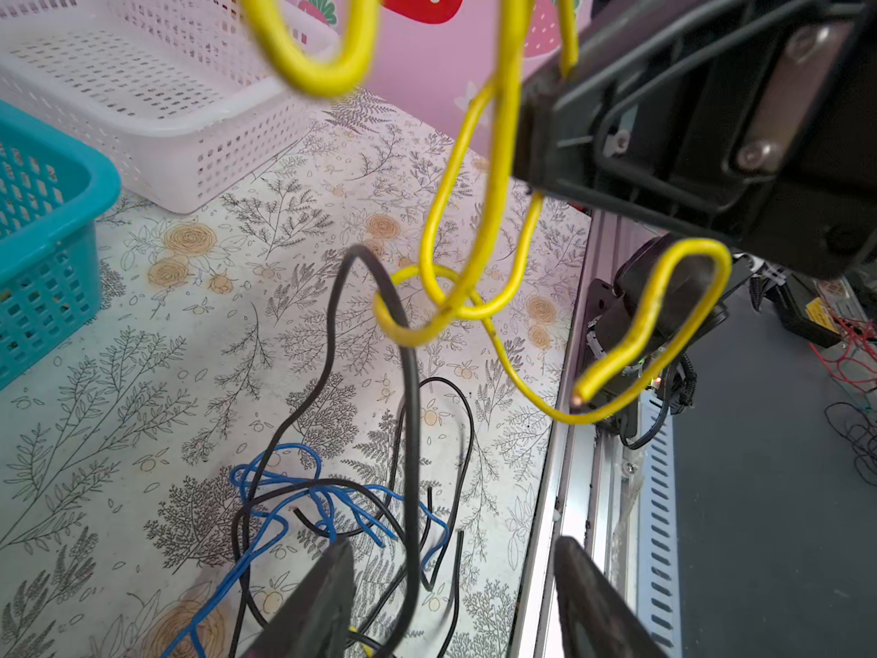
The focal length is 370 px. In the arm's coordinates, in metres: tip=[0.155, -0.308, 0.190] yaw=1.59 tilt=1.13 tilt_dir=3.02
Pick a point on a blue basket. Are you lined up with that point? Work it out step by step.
Blue basket: pixel (32, 186)
Where the gripper would land, going straight down: (375, 608)
Offset right in the picture ≈ -0.244 m
Offset up in the picture ≈ 0.198 m
Picture right, in the arm's axes = (cos(yaw), sin(yaw)) = (cos(1.59), sin(1.59)) = (-0.019, 1.000)
Picture up, in the arm's axes = (-sin(yaw), cos(yaw)) = (-1.000, -0.019)
Move = offset right * picture right + offset up * picture up = -0.244 * (-0.019, 1.000) + 0.198 * (-1.000, -0.019) = (-0.193, -0.248) m
Target = tip + move = (0.155, -0.308) + (-0.193, -0.248) = (-0.038, -0.556) m
Distance to move = sqrt((-0.193)^2 + (-0.248)^2) = 0.314 m
Lined up (within 0.02 m)? 0.314 >= 0.02, so no
